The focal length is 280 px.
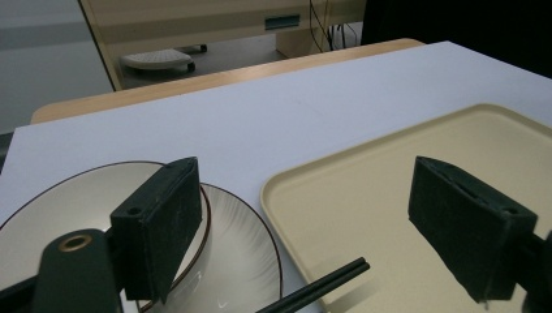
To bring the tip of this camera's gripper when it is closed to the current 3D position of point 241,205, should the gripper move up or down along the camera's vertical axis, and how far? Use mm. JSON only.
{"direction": "down", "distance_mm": 32}

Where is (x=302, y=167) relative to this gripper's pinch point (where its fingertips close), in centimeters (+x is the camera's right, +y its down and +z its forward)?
(1.7, 0.4, 17.6)

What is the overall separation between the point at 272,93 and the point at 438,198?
365 millimetres

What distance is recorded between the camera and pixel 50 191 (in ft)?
0.579

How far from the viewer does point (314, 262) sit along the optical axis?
219mm

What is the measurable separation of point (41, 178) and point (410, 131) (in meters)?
0.413

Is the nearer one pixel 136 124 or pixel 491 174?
pixel 491 174

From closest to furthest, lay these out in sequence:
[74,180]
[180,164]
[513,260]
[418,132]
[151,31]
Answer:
[513,260] → [180,164] → [74,180] → [418,132] → [151,31]

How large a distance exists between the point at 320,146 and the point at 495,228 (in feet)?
0.886

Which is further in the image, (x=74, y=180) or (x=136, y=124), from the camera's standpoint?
(x=136, y=124)

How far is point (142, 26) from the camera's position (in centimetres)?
122.2

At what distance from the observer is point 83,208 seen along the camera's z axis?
18.5 cm

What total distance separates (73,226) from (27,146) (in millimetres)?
219

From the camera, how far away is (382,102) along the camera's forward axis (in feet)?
1.356

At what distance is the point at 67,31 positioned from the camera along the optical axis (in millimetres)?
1091

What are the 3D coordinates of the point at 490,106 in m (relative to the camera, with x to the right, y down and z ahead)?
(0.298, -0.070, 0.391)

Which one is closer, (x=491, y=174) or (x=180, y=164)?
(x=180, y=164)

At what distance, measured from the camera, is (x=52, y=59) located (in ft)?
3.651

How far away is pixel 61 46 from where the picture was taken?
1.106m

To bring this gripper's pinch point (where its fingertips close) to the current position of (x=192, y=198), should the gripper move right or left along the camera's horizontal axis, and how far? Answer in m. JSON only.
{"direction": "left", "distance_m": 0.036}

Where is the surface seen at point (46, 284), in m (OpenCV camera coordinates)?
(-0.041, 0.023, 0.051)

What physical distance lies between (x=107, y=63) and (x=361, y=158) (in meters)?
1.309

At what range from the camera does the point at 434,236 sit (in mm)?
85

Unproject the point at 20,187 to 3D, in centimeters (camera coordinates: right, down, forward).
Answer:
(-25.3, 3.0, 27.7)

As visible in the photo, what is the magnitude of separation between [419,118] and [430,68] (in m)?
0.186

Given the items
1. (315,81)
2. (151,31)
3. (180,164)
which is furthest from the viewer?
(151,31)

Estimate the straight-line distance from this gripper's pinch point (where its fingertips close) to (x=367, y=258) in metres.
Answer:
0.146
